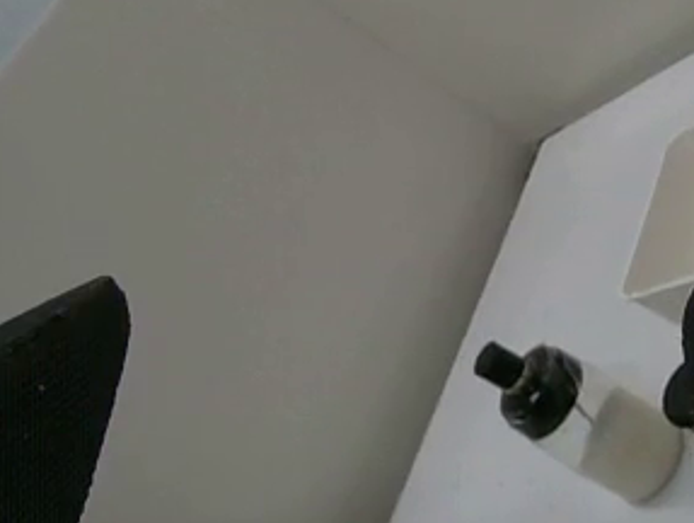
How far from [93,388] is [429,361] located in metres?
0.953

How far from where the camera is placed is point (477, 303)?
103.5cm

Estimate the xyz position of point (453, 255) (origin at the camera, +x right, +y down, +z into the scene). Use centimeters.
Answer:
(12.7, -0.8, 112.5)

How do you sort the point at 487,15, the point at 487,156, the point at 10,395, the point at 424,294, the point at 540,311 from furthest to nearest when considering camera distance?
1. the point at 487,156
2. the point at 424,294
3. the point at 487,15
4. the point at 540,311
5. the point at 10,395

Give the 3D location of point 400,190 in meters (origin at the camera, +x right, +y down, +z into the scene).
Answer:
(0.064, -0.085, 1.118)

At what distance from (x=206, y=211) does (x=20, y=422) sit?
908mm

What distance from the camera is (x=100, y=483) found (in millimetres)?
918

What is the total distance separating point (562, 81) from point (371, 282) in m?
0.317

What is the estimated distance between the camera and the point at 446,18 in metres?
1.050

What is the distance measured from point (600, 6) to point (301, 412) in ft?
1.707

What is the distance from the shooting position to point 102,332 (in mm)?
144

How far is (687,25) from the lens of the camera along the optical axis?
2.987ft

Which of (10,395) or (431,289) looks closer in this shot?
(10,395)

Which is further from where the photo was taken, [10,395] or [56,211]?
[56,211]

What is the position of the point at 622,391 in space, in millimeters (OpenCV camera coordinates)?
(180, 84, 615)

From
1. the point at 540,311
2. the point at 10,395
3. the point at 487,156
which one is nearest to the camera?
the point at 10,395

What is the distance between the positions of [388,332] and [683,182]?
49.0 centimetres

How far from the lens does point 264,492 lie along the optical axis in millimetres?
974

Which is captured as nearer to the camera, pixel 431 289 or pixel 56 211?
pixel 56 211

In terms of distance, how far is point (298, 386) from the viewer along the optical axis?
1.014m

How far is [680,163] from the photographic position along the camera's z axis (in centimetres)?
63.7

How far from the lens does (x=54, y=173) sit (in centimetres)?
96.2

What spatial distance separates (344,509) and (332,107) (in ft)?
1.458
